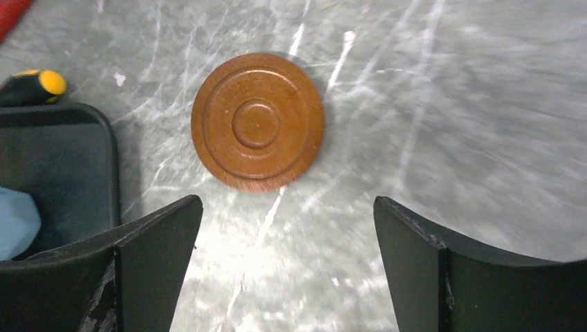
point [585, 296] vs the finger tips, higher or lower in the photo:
lower
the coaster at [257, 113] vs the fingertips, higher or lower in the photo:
higher
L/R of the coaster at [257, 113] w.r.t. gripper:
left
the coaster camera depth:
24.0 centimetres
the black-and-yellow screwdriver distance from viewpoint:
25.5 centimetres
